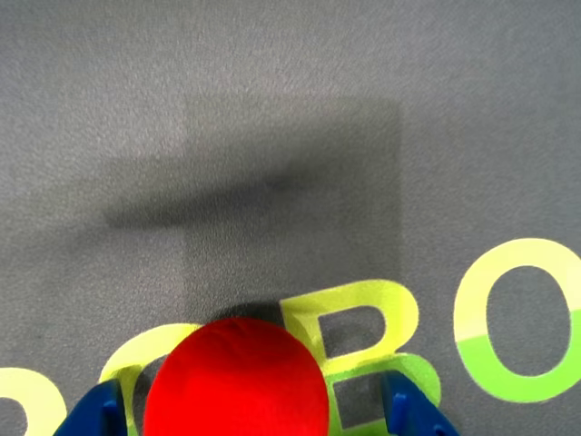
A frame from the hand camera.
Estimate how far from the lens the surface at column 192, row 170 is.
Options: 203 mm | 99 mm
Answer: 99 mm
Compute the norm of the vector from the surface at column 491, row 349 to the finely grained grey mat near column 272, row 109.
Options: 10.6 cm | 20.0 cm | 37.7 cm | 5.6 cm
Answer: 10.6 cm
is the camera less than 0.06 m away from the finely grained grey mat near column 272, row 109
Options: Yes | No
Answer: No
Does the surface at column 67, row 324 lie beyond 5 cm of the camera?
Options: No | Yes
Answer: Yes
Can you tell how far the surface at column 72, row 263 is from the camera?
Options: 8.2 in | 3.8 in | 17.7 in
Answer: 3.8 in
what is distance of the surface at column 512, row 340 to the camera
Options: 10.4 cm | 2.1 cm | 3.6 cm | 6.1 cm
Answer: 10.4 cm
